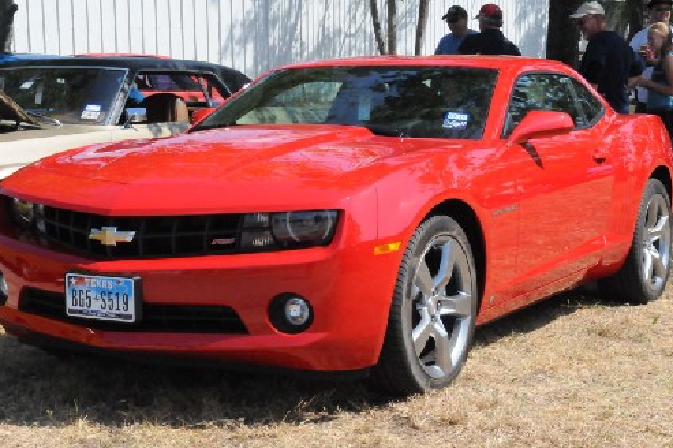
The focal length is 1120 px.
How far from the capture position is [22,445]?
3.96 meters

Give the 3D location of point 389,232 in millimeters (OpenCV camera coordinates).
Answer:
(194, 32, 4098)

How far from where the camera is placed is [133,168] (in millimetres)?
4443

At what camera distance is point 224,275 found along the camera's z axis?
13.0ft

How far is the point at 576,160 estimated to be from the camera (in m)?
5.55

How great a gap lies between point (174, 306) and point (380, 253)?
30.5 inches

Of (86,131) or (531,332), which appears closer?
(531,332)

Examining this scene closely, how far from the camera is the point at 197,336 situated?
13.3 feet

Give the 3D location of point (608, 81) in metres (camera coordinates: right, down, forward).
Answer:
(2.02, -1.06, 8.36)

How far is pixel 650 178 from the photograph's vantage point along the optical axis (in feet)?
21.4

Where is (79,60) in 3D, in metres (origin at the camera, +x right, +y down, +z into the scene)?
(-1.76, -1.12, 7.65)

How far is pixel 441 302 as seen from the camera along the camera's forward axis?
14.9 ft

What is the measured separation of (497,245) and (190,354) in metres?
1.49

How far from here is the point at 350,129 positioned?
509 cm

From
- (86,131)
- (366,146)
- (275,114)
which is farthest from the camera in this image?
(86,131)

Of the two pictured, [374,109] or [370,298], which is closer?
[370,298]

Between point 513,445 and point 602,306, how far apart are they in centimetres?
256

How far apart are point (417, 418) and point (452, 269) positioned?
680 mm

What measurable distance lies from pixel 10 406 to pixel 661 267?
12.8 feet

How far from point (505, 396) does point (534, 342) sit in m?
1.00

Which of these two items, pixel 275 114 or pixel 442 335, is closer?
pixel 442 335

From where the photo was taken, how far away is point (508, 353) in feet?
17.2

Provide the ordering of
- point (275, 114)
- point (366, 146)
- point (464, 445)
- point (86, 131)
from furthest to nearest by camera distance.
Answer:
point (86, 131)
point (275, 114)
point (366, 146)
point (464, 445)
